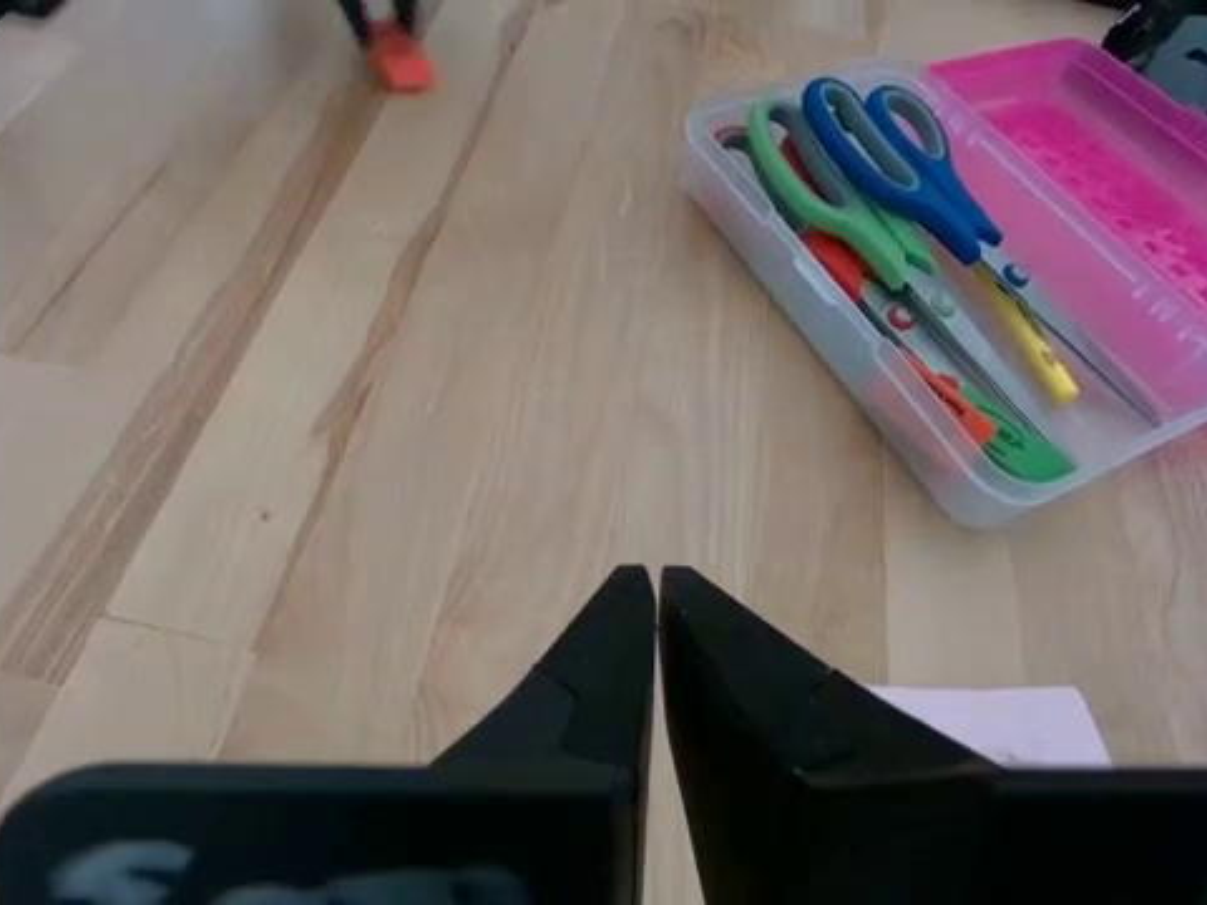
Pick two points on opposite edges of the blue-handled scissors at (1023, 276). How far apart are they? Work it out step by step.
True size ≈ 18.9 cm
Opposite edges: (826, 79), (1155, 408)
Apparent size = √((1155 − 826)² + (408 − 79)²) = 465 px
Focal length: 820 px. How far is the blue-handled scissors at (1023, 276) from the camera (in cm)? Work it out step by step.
Distance from the camera = focal length × true size / apparent size = 820 × 18.9 / 465 = 33.3 cm
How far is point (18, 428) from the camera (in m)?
0.260
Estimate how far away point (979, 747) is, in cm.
23.4
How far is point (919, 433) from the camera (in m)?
0.277
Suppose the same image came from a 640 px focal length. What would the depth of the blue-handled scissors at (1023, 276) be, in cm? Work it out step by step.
Distance from the camera = focal length × true size / apparent size = 640 × 18.9 / 465 = 26.0 cm
